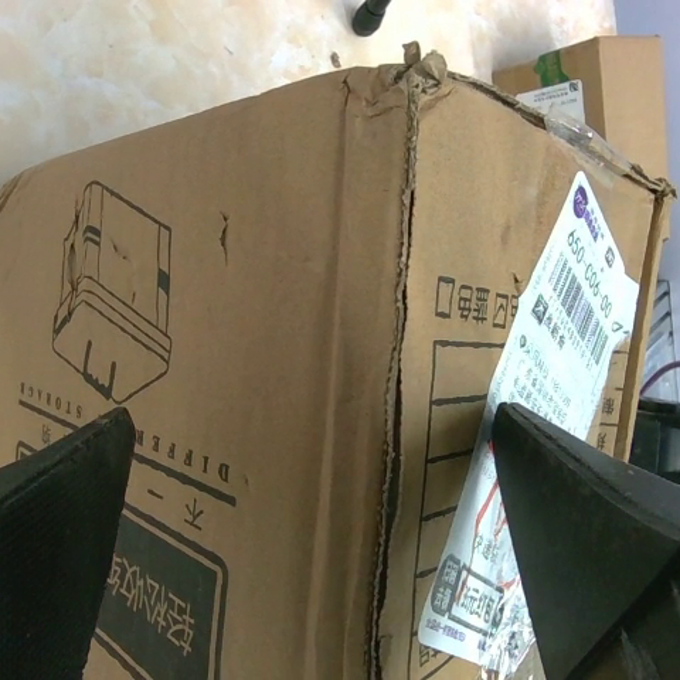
Prompt: Is less or more of the white shipping label at (574, 318) found on the photo's left half than on its right half? Format: JSON
Response: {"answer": "less"}

Prompt: If the gripper sweeps from the far left of the camera view to the far right, does it pass the white shipping label at (574, 318) after or before passing its current position? Format: JSON
Response: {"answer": "after"}

